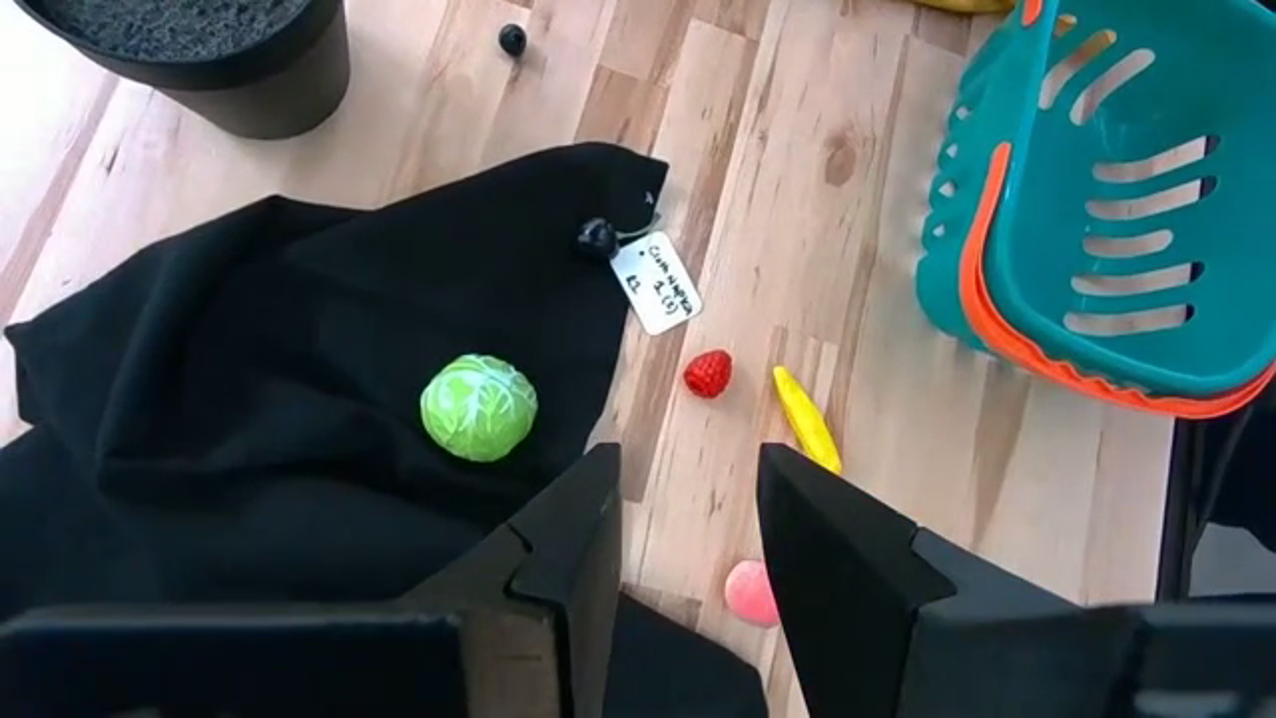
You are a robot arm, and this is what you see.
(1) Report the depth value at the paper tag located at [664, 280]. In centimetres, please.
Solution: 35.3 centimetres.
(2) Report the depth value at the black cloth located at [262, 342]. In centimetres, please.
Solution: 29.6 centimetres.
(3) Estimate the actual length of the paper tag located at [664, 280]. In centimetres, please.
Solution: 5.0 centimetres.
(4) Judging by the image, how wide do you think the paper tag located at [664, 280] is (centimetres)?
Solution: 3.3 centimetres.
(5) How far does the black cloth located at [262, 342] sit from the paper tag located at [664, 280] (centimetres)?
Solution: 19.9 centimetres.
